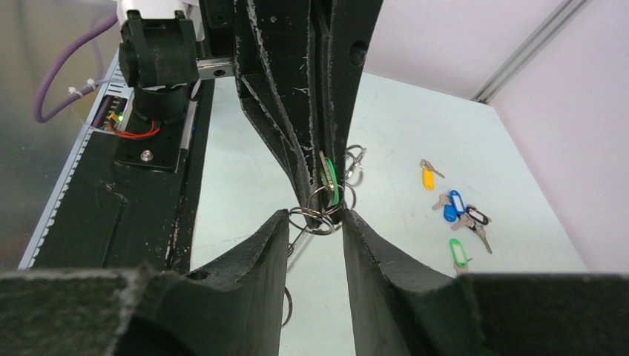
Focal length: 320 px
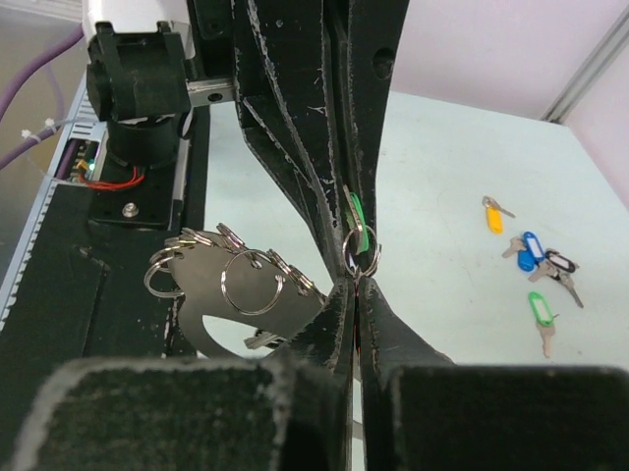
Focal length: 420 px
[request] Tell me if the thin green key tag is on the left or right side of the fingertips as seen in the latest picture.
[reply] right
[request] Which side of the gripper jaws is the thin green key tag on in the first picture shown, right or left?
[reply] right
